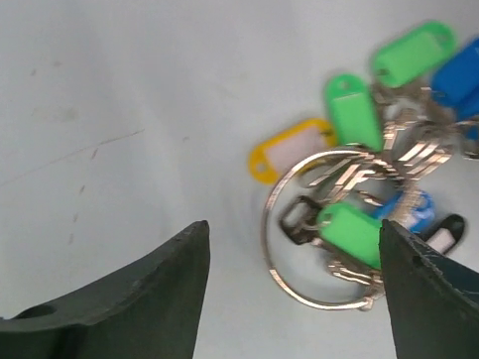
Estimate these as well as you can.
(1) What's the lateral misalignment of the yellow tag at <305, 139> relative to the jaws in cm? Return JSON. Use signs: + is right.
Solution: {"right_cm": 0.6}
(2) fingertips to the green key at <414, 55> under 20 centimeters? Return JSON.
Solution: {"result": true}
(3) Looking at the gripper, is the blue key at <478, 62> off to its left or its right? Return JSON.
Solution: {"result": "right"}
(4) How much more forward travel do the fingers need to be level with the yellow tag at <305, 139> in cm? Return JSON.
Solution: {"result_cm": 8.0}
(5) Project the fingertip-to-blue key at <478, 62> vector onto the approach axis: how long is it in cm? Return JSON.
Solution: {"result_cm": 11.2}
